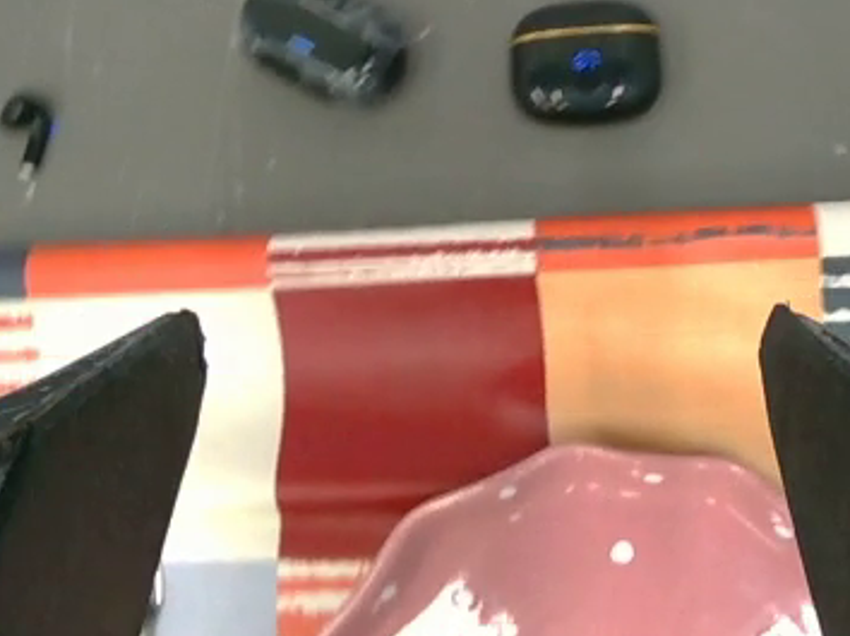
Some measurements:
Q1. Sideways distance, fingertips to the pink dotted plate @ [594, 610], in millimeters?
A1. Right by 31mm

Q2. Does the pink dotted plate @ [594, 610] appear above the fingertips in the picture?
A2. No

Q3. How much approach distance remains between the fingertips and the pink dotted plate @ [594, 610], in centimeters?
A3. Roughly 1.0cm

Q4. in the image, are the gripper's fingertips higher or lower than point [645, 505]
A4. Higher

